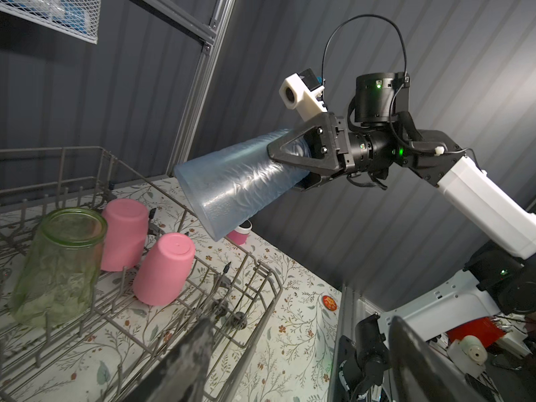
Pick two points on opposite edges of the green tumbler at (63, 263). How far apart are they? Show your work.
Real span ~ 16.0 cm
Edge pixels: (40, 326), (85, 209)
Span in the image = sqrt((85 - 40)**2 + (326 - 209)**2) = 125 px
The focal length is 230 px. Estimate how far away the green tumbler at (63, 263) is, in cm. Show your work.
Distance from the camera = focal length * real span / span in the image = 230 * 16.0 / 125 = 29.4 cm
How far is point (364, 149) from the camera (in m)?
0.31
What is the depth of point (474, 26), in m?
0.54
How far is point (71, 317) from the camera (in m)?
0.32
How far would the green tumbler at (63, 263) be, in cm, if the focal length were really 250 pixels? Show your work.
Distance from the camera = focal length * real span / span in the image = 250 * 16.0 / 125 = 32.0 cm
